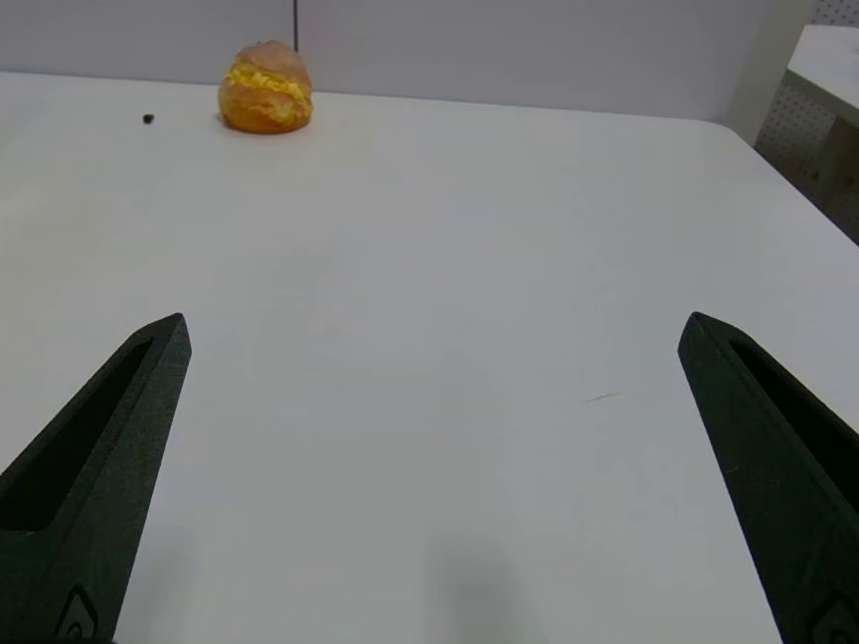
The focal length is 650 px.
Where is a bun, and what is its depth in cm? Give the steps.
Location: (263, 95)
Edges: (220, 87), (311, 87)
Span in the image = 311 − 220 = 91 px
Actual span ≈ 7.1 cm
Distance = focal length × actual span / span in the image = 650 × 7.1 / 91 = 50.7 cm
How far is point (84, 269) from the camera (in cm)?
34.7
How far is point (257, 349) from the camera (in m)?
0.301
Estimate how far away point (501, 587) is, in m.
0.211
